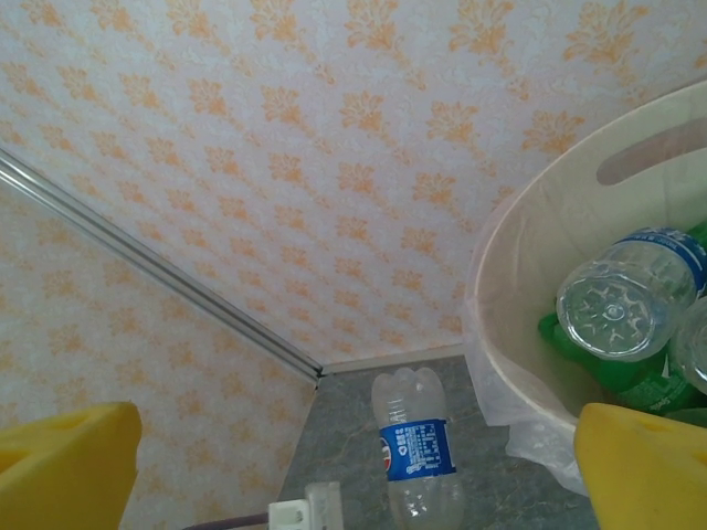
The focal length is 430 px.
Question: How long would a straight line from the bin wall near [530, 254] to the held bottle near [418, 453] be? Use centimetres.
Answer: 18.8

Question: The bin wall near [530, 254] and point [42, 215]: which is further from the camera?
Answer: point [42, 215]

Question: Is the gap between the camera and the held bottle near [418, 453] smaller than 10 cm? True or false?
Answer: False

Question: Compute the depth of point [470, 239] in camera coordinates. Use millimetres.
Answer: 552

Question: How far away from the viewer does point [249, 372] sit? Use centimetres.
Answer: 92.4

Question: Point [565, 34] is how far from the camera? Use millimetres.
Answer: 341

